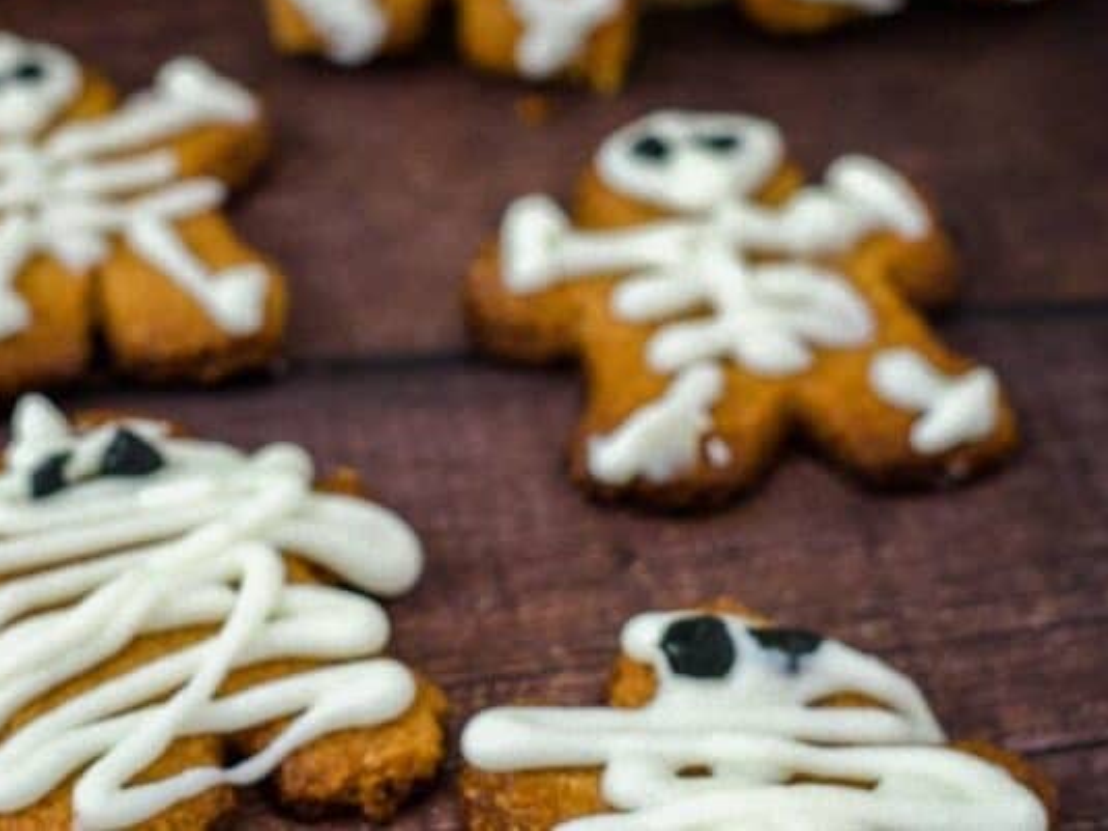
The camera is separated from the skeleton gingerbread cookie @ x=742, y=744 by 0.441 m.
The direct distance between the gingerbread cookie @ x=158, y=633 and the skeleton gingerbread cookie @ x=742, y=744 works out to 0.076 m.
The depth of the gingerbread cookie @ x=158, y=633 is 0.462 m.
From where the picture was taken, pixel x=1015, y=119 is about 0.575 m away.
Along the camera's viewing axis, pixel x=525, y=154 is 0.564 m out.
